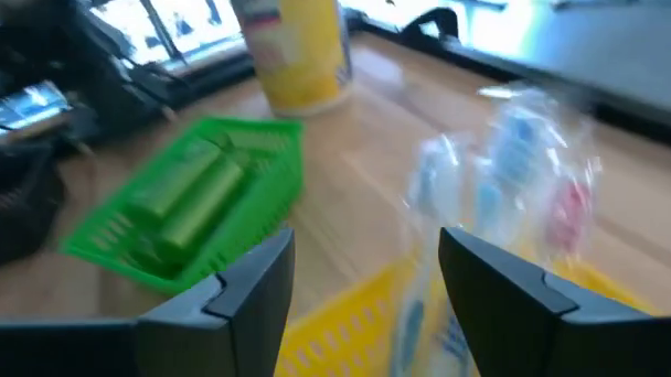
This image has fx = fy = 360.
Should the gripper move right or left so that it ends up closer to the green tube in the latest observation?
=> left
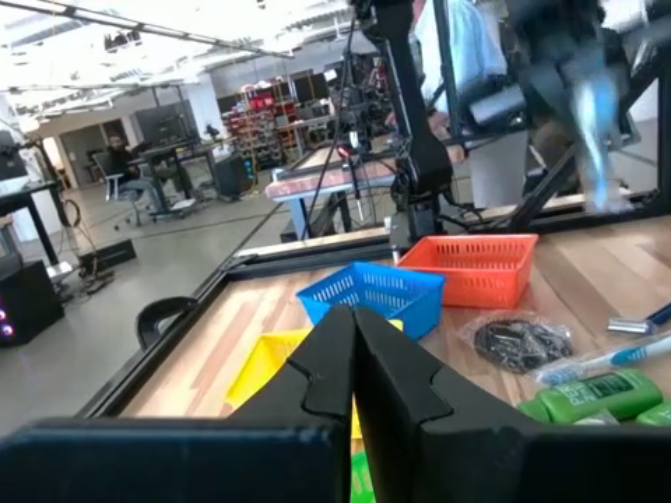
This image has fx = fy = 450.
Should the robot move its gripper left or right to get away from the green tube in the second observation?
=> left
